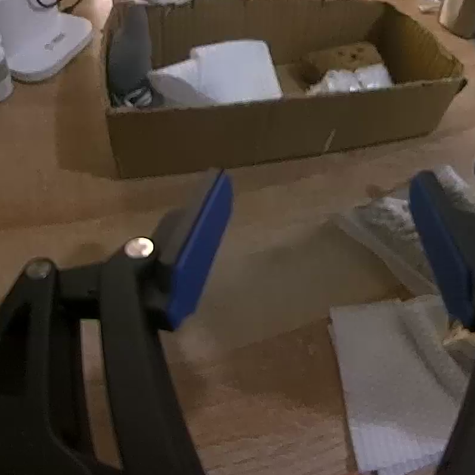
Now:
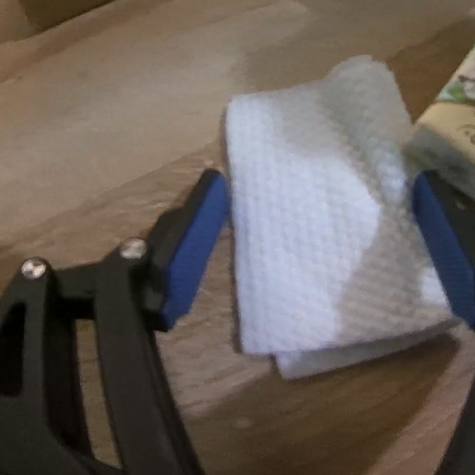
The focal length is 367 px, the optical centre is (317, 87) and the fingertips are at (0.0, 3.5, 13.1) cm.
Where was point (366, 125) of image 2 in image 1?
[426, 339]
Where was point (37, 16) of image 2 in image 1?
[127, 170]
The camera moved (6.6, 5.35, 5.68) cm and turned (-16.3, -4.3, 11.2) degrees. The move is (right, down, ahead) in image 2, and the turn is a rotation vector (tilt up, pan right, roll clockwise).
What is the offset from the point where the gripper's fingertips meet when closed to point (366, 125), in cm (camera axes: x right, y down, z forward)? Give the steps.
In image 1: (426, 339)
Lens distortion: too large to triangulate
Depth ≈ 12.7 cm
Right of the camera = (x - centre x) * depth / focal length = (366 - 317) * 12.7 / 367 = 1.7 cm
Down from the camera = (y - centre y) * depth / focal length = (125 - 87) * 12.7 / 367 = 1.3 cm
From the fingertips = (right, down, depth) - fingertips = (1.7, 1.3, 12.7) - (0.0, 3.5, 13.1) = (1.7, -2.2, -0.4) cm
Between the fingers? no
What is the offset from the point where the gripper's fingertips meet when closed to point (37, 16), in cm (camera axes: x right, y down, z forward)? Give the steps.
In image 1: (127, 170)
Lens distortion: too large to triangulate
Depth ≈ 16.5 cm
Right of the camera ≈ -16.4 cm
Down from the camera ≈ -4.2 cm
From the fingertips = (right, down, depth) - fingertips = (-16.4, -4.2, 16.5) - (0.0, 3.5, 13.1) = (-16.4, -7.7, 3.4) cm
Between the fingers? no
